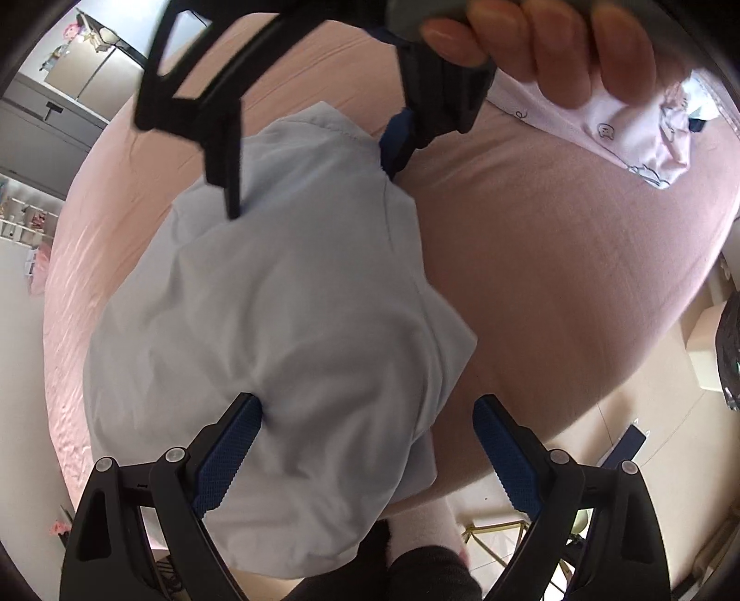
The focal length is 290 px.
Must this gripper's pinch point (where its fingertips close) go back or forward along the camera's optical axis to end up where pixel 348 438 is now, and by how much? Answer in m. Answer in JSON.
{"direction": "back", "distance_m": 0.033}

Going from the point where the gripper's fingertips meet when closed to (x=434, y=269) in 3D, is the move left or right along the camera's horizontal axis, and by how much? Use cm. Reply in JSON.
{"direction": "right", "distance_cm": 3.2}

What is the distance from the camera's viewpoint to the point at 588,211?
10.6 cm

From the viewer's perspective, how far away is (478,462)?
0.109 metres

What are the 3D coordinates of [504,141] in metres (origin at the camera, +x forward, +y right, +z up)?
(0.126, 0.079, 0.100)

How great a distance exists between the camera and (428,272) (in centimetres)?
12.9

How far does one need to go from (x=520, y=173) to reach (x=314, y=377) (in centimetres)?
14.1

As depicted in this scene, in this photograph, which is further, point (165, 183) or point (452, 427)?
point (165, 183)

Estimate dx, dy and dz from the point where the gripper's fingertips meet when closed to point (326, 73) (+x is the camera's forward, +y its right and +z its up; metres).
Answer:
(0.051, -0.035, 0.249)

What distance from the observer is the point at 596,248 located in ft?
0.339

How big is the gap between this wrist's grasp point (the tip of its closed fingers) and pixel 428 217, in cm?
8.9

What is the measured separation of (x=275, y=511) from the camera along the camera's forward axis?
0.337 ft

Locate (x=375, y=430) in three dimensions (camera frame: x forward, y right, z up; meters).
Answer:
(0.097, 0.003, -0.042)

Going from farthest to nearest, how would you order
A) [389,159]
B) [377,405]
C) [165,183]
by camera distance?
[165,183], [389,159], [377,405]

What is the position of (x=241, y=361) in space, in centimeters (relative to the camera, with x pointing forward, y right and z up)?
(11.0, -5.2, -1.9)

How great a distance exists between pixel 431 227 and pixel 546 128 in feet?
0.339

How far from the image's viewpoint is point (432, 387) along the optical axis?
0.099 metres

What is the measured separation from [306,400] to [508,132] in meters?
0.176

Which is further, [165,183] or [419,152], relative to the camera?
[165,183]

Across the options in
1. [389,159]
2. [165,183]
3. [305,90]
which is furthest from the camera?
[165,183]

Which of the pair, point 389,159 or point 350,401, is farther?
point 389,159

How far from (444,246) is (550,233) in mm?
55

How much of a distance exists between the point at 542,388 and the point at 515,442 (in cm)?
4.4

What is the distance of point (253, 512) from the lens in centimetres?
10.5

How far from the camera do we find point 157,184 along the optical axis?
237 millimetres

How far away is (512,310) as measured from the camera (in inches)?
4.52

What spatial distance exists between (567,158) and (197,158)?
30.7 cm
